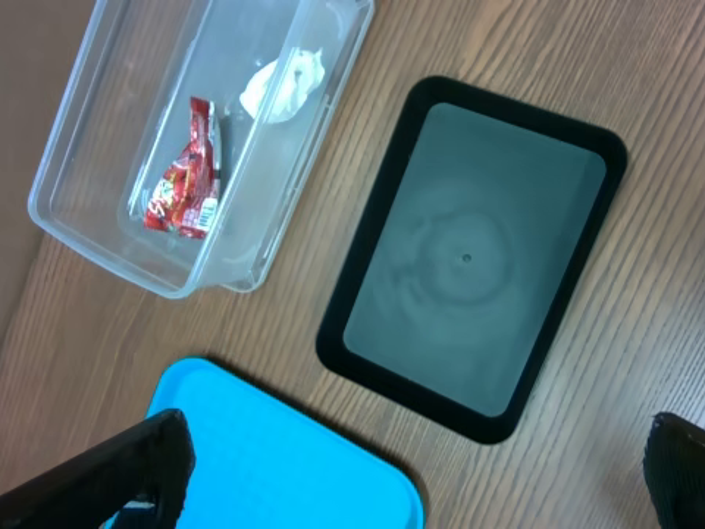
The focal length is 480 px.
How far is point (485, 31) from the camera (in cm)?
42.5
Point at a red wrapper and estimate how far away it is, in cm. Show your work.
Pixel: (182, 203)
Endpoints: (173, 230), (215, 119)
Apparent size = sqrt((215 - 173)^2 + (230 - 119)^2) = 119 px
Actual size: about 11.5 cm
Depth = focal length * actual size / apparent size = 480 * 11.5 / 119 = 46.4 cm
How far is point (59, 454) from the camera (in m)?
0.544
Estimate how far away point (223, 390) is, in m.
0.488
